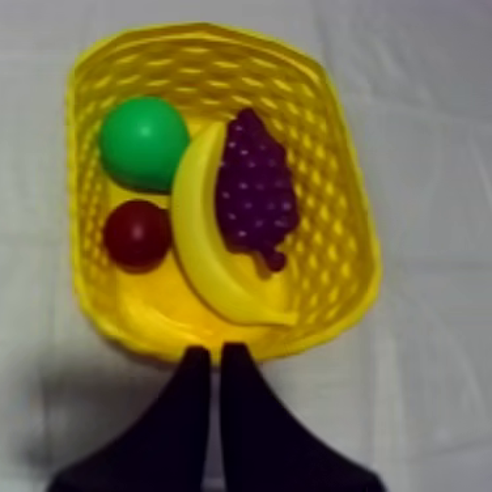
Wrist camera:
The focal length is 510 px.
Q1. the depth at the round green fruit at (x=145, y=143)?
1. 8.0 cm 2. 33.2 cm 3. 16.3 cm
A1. 2.

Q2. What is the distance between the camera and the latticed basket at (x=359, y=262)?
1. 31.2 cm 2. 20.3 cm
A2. 1.

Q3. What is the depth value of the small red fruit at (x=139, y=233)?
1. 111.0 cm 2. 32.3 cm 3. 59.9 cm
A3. 2.

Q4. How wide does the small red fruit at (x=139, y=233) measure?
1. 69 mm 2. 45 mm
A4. 2.

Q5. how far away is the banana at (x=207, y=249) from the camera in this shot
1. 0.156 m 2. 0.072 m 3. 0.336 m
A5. 3.

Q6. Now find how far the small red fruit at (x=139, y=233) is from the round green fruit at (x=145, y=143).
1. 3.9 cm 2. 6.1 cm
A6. 2.

